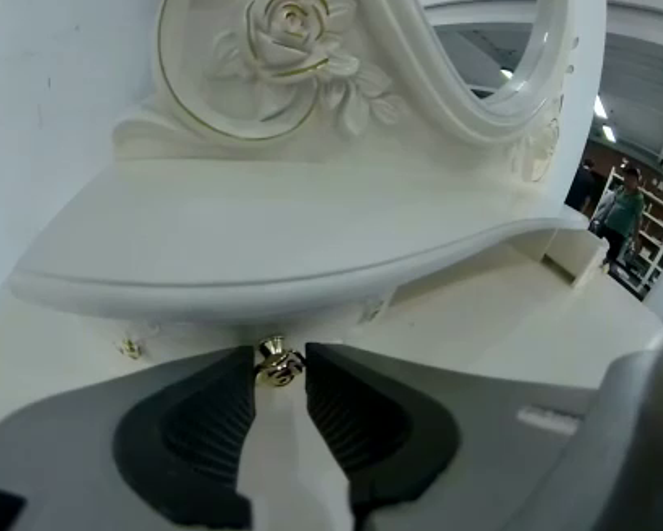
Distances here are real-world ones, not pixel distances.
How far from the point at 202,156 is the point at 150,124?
45 millimetres

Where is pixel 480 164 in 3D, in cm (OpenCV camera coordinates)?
(21.8, -13.5, 32.3)

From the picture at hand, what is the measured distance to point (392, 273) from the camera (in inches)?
4.08

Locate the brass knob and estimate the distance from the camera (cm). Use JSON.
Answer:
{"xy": [277, 362], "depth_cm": 10.9}

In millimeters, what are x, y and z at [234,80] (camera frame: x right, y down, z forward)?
(-59, -124, 127)

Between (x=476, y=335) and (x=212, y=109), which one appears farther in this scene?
(x=476, y=335)

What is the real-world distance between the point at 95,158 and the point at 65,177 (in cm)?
4.0

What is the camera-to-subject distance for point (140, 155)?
0.429 feet

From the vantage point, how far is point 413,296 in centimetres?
26.3

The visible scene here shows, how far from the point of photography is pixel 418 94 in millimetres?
203

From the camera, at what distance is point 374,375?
0.259 feet

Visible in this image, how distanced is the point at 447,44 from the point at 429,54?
109 millimetres

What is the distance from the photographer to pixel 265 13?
10.3 cm

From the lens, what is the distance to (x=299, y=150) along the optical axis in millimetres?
187

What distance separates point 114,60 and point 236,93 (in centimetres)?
11.1

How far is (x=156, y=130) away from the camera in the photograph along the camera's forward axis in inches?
4.94

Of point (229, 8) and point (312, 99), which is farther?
point (312, 99)

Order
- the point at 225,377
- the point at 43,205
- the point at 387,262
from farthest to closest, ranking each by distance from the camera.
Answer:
the point at 43,205, the point at 387,262, the point at 225,377
